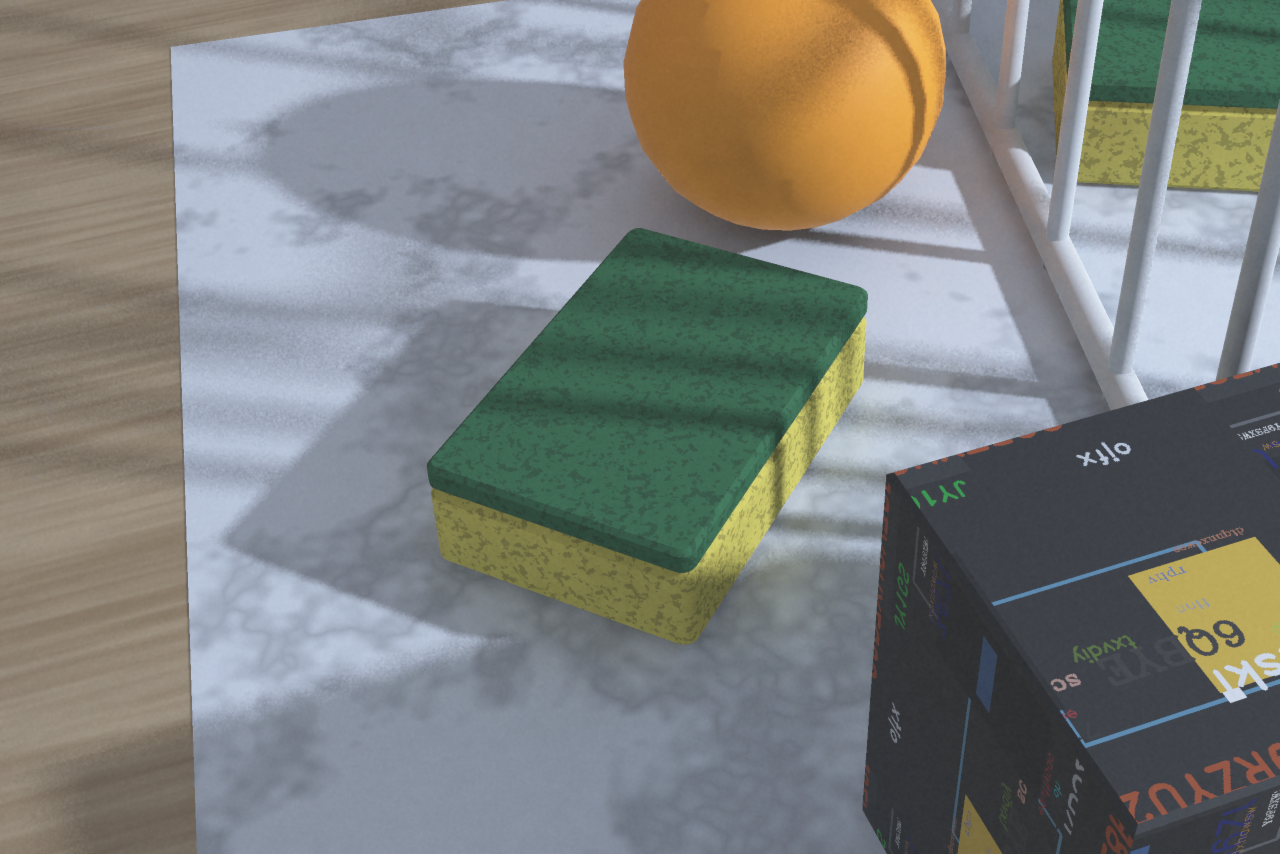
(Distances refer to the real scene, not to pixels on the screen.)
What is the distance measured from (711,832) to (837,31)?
0.18 m

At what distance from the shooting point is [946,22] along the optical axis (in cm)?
48.9

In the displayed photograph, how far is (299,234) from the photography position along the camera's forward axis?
440 millimetres

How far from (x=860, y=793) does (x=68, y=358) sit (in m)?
0.21

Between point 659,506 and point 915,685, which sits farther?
point 659,506

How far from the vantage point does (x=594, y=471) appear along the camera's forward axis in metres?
0.33

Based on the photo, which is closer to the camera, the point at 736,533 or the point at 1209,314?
the point at 736,533

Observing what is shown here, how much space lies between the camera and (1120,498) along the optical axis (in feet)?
0.81

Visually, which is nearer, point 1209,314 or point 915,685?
point 915,685

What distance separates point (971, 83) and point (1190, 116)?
6.3 centimetres

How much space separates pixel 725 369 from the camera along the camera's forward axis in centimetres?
35.4

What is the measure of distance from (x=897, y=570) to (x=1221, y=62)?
224mm

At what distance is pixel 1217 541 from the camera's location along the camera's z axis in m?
0.24

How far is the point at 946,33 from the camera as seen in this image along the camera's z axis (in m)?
0.49

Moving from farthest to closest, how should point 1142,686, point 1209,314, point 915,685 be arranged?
point 1209,314
point 915,685
point 1142,686

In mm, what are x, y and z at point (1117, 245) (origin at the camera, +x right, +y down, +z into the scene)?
(113, -43, 423)

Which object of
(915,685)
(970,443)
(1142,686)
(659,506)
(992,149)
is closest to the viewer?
(1142,686)

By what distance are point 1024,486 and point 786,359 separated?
112 millimetres

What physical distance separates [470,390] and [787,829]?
0.13m

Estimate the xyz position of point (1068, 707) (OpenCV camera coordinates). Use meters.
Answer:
(0.053, 0.034, 0.219)

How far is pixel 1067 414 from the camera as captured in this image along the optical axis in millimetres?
379

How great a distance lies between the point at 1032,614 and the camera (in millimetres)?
230

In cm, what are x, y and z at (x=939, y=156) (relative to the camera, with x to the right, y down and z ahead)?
(7.6, -6.9, 45.5)
